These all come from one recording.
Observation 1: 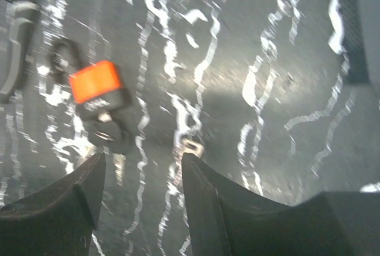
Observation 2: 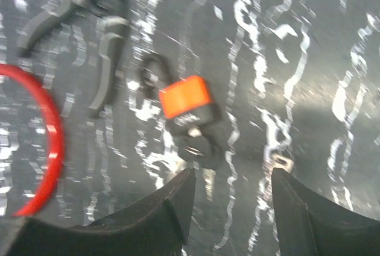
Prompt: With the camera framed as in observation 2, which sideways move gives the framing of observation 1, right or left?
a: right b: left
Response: a

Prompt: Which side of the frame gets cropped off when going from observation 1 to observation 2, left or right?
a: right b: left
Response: a

